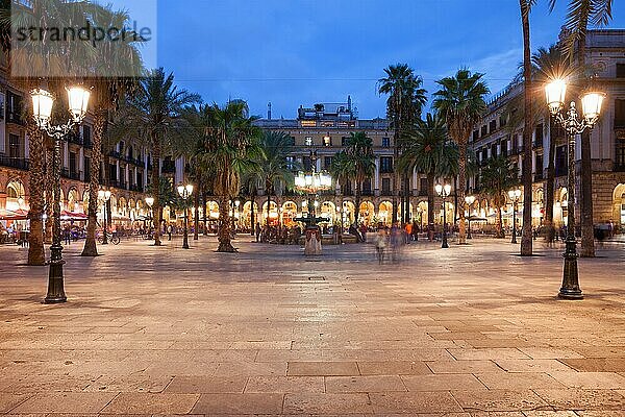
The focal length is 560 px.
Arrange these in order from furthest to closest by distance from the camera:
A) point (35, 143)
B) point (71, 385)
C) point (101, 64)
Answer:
point (101, 64)
point (35, 143)
point (71, 385)

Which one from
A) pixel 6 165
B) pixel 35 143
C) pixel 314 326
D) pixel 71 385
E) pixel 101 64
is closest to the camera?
pixel 71 385

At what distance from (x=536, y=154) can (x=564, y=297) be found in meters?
50.9

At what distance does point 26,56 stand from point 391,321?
14777 millimetres

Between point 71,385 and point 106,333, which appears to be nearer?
point 71,385

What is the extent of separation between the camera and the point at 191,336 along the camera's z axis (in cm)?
753

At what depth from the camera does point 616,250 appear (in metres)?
27.5

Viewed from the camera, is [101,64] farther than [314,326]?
Yes

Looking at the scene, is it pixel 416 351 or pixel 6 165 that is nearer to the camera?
pixel 416 351

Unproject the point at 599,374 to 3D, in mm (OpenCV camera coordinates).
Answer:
(2902, 1680, 5652)

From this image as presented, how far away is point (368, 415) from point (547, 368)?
2388 mm

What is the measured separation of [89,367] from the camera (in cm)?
599

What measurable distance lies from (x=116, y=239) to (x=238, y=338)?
3473 centimetres

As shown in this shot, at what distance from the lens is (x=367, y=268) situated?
59.9 feet

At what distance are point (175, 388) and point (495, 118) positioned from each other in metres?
68.2

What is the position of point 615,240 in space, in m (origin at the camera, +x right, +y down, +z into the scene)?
(21.48, 2.26, 39.69)

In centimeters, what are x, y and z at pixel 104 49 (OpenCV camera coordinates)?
(-835, -639, 2247)

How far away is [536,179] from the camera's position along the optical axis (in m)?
57.5

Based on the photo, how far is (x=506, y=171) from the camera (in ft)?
186

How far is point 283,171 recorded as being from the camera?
170 feet

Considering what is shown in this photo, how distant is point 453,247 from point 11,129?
33.4 meters

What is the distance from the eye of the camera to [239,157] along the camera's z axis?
27016 millimetres

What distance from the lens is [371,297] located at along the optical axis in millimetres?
11102
